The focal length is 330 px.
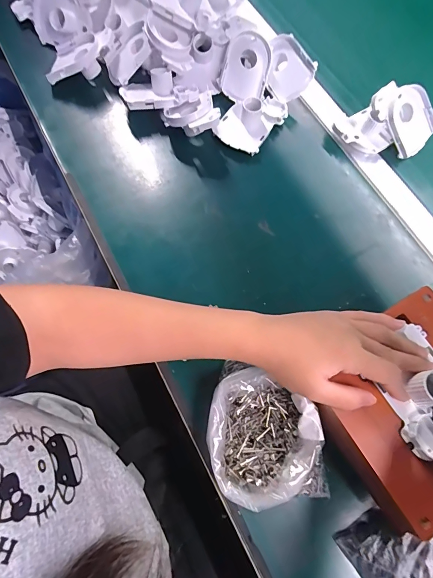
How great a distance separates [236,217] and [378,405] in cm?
25.5

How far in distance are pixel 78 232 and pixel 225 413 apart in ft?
1.089

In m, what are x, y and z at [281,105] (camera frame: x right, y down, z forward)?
(0.090, -0.255, 0.464)

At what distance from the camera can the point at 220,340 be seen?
0.293m

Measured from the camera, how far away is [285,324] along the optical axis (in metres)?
0.288

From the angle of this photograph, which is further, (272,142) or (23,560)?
(272,142)

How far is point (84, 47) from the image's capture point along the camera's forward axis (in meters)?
0.451

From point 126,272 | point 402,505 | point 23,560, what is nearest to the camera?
point 23,560

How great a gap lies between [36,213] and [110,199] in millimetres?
317

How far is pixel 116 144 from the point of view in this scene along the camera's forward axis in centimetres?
44.4

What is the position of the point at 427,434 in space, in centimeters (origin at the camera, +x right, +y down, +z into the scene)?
(17.1, 11.8, 27.1)

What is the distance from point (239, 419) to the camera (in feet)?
1.030

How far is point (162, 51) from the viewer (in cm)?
43.2

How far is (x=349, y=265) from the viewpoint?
404mm

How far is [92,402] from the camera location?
47.1 cm

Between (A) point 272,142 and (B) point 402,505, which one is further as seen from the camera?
(A) point 272,142

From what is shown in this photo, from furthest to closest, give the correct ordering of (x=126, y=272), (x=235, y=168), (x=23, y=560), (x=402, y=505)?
1. (x=235, y=168)
2. (x=126, y=272)
3. (x=402, y=505)
4. (x=23, y=560)

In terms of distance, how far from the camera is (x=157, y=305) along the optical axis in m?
0.302

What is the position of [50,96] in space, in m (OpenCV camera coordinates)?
(-0.232, -0.269, 0.469)

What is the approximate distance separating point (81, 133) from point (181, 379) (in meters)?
0.351

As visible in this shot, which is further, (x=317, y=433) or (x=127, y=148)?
(x=127, y=148)

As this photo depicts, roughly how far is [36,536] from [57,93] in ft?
1.663

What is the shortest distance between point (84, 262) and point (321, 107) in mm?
399
